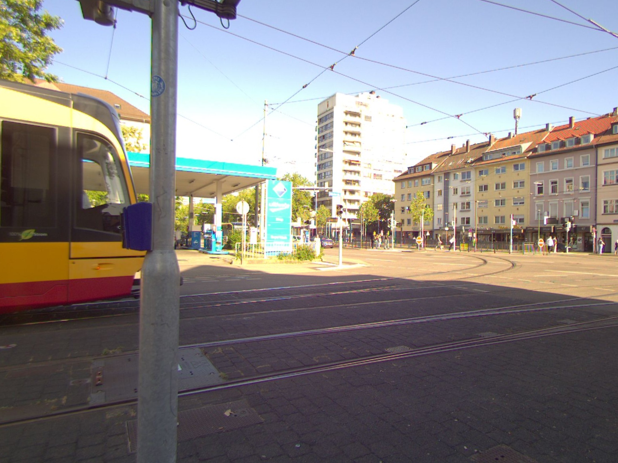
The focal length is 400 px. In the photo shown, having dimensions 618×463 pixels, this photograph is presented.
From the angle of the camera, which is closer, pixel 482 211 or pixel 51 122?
pixel 51 122

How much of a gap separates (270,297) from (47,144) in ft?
14.9

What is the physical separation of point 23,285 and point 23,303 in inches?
9.0

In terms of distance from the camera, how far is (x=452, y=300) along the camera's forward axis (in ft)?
25.9

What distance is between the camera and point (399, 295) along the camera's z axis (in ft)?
28.2

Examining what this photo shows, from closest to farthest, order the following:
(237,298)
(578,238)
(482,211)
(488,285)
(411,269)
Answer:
(237,298) < (488,285) < (411,269) < (578,238) < (482,211)

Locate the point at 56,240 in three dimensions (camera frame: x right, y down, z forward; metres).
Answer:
(-3.50, 0.12, 5.72)

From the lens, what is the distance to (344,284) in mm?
10427

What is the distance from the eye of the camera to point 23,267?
556 cm

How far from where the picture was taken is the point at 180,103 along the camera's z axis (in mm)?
1724

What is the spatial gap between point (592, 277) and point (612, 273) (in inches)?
86.1

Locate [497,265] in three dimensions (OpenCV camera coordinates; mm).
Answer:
(8621, 1476, 17575)

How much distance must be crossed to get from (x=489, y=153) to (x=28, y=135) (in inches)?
2889

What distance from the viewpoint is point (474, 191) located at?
70.7 meters

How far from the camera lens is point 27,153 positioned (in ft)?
18.2

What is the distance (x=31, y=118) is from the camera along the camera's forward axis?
560cm

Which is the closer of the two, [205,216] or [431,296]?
[431,296]

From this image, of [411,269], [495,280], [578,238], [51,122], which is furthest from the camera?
[578,238]

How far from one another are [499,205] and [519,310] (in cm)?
6599

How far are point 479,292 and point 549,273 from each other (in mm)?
6253

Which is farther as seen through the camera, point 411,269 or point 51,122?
point 411,269

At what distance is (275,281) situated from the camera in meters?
10.9

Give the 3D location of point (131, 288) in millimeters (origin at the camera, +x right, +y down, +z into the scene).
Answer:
(-2764, 861, 6355)
